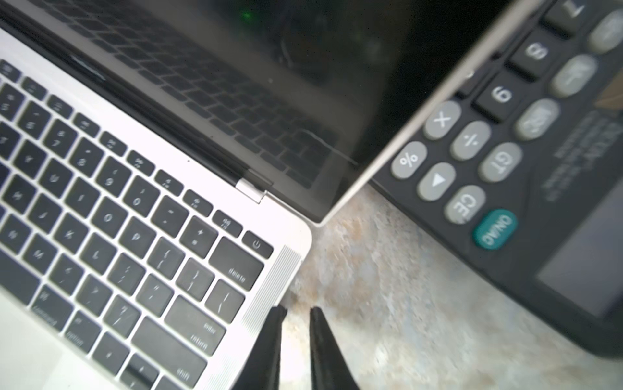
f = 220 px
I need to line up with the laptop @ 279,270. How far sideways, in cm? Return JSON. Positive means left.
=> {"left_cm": 1.1}
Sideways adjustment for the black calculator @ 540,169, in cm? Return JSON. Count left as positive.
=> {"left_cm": -9.8}
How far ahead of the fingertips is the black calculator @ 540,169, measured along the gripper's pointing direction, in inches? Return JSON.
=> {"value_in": 0.9}
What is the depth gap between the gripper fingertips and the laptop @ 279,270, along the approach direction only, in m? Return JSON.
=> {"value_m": 0.028}
